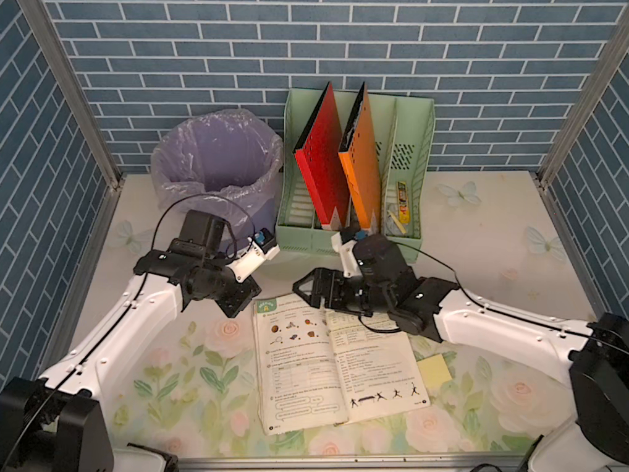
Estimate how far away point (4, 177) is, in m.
0.827
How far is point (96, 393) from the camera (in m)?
0.436
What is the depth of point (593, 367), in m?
0.454
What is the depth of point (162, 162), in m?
0.891
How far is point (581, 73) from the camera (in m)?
1.042
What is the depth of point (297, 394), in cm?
84.8
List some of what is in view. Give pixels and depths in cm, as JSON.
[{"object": "pens in organizer", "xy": [402, 188], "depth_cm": 119.0}, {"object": "red folder", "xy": [321, 156], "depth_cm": 87.3}, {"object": "orange folder", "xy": [358, 155], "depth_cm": 89.0}, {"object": "purple trash bin", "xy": [227, 161], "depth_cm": 101.3}]
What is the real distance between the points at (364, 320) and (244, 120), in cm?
48.6
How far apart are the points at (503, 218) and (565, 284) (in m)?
0.219
